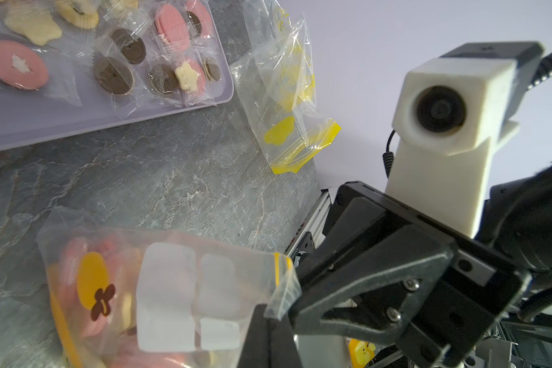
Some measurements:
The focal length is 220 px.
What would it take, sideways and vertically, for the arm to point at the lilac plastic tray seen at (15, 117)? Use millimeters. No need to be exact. Slide 180 mm left and 62 mm up.
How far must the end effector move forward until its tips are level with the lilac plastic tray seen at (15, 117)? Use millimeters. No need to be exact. About 103 mm along the axis.
